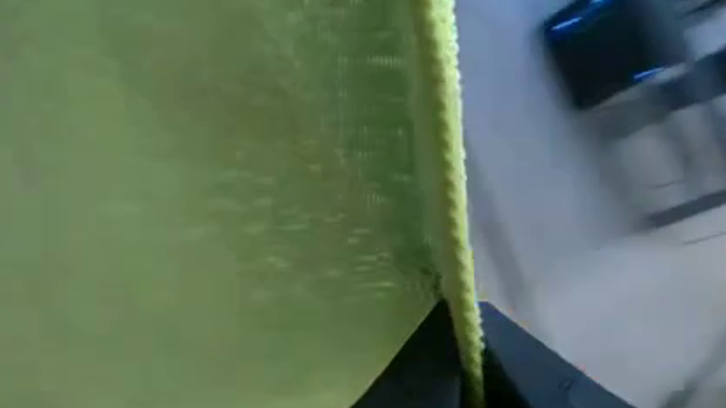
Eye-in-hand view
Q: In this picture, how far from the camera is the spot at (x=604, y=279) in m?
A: About 2.50 m
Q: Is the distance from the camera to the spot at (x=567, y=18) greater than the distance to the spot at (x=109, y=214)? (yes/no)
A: Yes
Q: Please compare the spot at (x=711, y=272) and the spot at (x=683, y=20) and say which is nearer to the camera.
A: The spot at (x=683, y=20)
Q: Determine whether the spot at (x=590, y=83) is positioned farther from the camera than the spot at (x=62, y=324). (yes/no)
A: Yes
